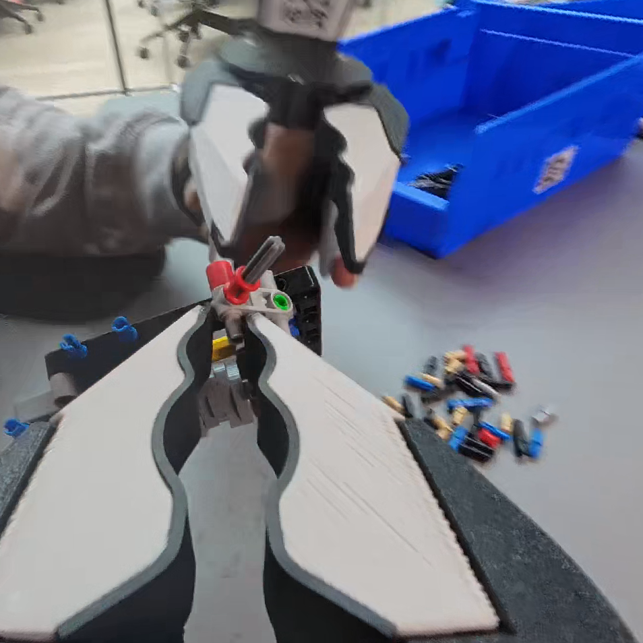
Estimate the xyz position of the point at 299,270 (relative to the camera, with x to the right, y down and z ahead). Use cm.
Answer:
(-0.9, -1.5, 17.1)

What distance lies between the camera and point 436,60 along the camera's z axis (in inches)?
24.25

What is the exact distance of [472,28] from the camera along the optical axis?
633 millimetres

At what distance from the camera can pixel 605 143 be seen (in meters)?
0.527

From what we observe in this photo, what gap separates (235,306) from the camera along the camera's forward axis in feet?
0.459

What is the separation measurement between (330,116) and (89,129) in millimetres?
223

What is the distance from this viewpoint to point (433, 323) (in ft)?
1.241

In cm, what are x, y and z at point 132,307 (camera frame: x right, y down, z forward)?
(-14.3, -1.0, 38.2)

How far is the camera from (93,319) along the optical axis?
1.214ft

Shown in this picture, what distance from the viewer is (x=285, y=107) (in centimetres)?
25.5

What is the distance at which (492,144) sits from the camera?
0.381 metres

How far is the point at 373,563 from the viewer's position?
0.070 m

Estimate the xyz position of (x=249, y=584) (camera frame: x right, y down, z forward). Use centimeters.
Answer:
(-3.5, 11.8, 23.1)
